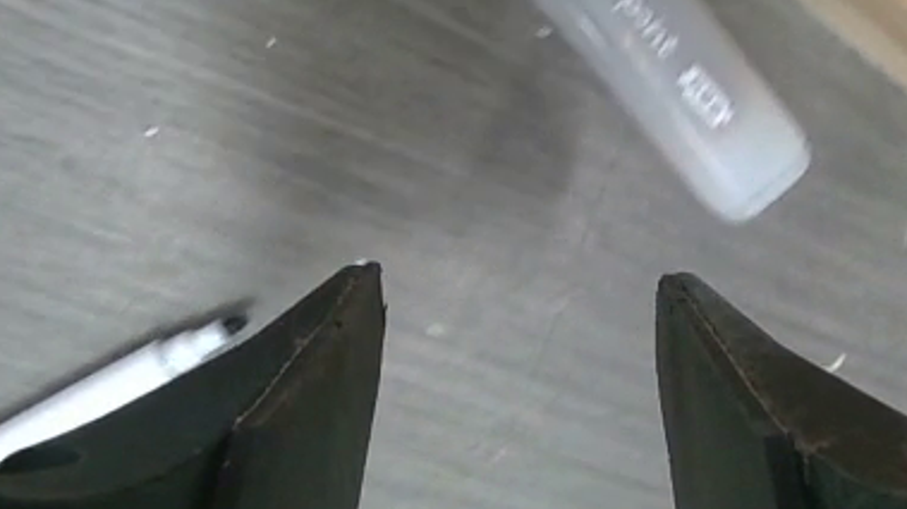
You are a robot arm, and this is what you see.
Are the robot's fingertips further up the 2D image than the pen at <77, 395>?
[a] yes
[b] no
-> [a]
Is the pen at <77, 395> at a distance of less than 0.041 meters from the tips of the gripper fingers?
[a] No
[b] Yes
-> [a]
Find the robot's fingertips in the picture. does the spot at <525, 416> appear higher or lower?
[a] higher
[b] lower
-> [b]
